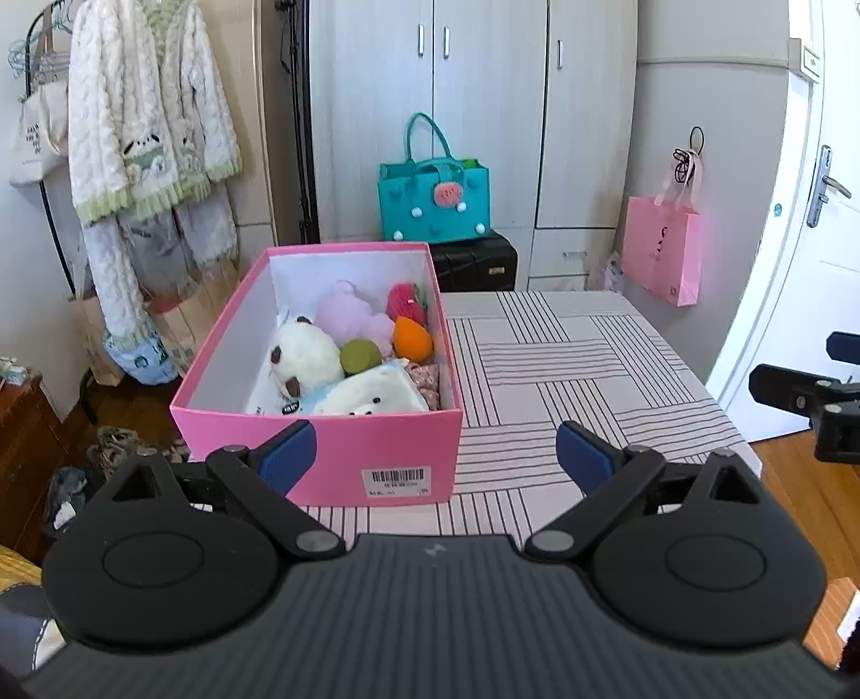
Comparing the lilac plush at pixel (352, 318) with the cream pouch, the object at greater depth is the lilac plush.
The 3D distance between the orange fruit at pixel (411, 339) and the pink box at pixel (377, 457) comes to 177 mm.
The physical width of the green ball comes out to 40 mm.
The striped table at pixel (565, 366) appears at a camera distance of 466 mm.
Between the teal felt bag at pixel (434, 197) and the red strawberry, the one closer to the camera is the red strawberry.
